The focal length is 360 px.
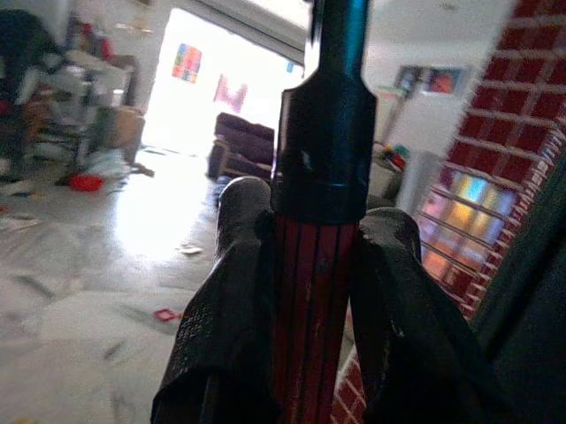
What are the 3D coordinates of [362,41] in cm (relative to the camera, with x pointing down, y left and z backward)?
(-3.5, -1.5, -7.4)

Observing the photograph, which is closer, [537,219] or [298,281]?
[298,281]

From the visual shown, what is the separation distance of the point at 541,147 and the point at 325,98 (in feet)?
2.207

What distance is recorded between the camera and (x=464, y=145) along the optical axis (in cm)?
69.2

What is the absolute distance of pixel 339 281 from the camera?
0.085 m

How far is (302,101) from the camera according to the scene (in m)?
0.075

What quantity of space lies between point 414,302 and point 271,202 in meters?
0.039

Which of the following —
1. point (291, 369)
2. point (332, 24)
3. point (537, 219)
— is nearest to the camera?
point (332, 24)

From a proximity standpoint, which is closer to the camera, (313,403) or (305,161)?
(305,161)

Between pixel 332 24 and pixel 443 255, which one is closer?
pixel 332 24

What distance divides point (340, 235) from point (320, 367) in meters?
0.037

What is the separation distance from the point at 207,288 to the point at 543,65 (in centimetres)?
77.1

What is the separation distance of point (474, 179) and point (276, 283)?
0.675m

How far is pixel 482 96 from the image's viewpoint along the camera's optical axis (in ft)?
2.267

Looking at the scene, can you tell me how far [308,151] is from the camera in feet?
0.248

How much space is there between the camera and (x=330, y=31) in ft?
0.233

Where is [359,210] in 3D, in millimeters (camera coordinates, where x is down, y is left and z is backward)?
(0, -16, -82)

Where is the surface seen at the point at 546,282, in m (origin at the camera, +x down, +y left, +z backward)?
(0.122, -0.448, -0.619)

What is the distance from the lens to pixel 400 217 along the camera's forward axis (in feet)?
0.335

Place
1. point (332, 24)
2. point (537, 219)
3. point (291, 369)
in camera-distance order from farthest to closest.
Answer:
point (537, 219)
point (291, 369)
point (332, 24)

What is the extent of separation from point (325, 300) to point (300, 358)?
0.057 feet

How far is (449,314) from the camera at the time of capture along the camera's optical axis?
64 millimetres

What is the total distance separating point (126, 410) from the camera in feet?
3.574
